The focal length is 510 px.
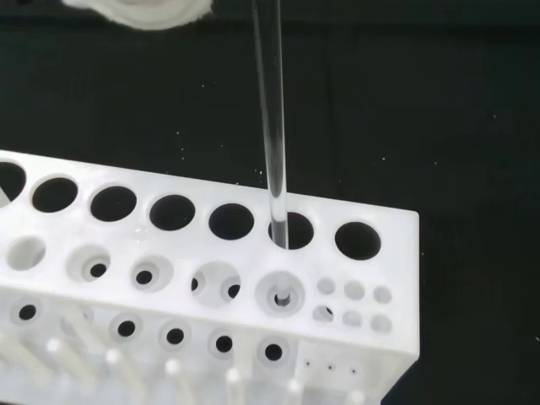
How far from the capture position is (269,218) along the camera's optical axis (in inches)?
9.49

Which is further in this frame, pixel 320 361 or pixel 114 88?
pixel 114 88

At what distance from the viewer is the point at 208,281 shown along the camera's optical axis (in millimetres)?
311

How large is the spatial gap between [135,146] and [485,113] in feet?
0.875

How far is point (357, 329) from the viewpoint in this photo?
8.41 inches

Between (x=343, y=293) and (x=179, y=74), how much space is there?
0.261 metres

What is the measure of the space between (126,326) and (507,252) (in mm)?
243

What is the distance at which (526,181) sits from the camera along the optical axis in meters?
0.368

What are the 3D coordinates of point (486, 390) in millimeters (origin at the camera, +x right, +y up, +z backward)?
(119, -104, -289)

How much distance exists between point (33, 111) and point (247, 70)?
166 mm

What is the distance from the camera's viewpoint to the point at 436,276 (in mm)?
325

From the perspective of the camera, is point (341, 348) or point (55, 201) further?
point (55, 201)

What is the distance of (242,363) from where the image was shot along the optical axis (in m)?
0.258

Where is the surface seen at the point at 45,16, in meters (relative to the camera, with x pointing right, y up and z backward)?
(-0.196, 0.161, -0.448)

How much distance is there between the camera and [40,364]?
269mm

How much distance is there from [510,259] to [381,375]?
0.482 ft

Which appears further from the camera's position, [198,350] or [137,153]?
[137,153]

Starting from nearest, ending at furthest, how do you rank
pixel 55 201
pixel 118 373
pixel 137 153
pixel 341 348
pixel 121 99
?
pixel 341 348 → pixel 118 373 → pixel 55 201 → pixel 137 153 → pixel 121 99

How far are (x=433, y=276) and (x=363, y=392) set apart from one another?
3.86 inches

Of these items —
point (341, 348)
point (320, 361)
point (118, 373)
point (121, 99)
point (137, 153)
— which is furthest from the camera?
point (121, 99)

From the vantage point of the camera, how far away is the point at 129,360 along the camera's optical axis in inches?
11.13

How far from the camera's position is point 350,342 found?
8.30 inches

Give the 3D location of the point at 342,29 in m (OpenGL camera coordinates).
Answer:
(0.061, 0.152, -0.451)
